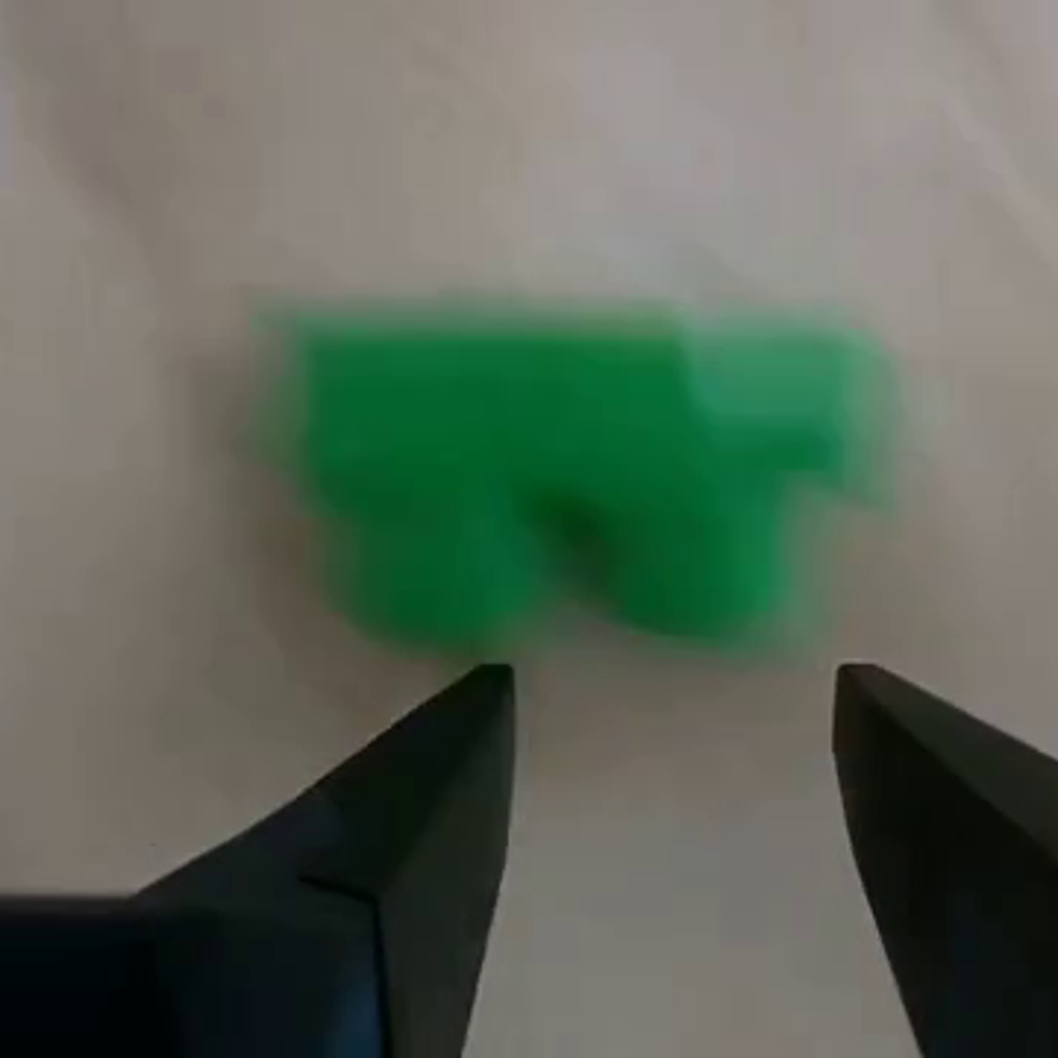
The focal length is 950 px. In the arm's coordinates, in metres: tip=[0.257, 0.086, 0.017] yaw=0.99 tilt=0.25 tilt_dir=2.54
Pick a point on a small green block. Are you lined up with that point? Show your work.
Small green block: pixel (574, 474)
Where the gripper would land: (659, 647)
Offset right in the picture ~ -0.012 m
Offset up in the picture ~ 0.026 m
Picture right, in the arm's axes = (cos(yaw), sin(yaw)) = (cos(0.99), sin(0.99)) = (0.549, 0.836)
Picture up, in the arm's axes = (-sin(yaw), cos(yaw)) = (-0.836, 0.549)
Move = offset right * picture right + offset up * picture up = -0.012 * (0.549, 0.836) + 0.026 * (-0.836, 0.549) = (-0.028, 0.004) m
Goal = tip + move = (0.257, 0.086) + (-0.028, 0.004) = (0.229, 0.090) m
Length of the move = sqrt((-0.028)**2 + 0.004**2) = 0.028 m
Lined up (within 0.02 m)? 0.028 >= 0.02, so no
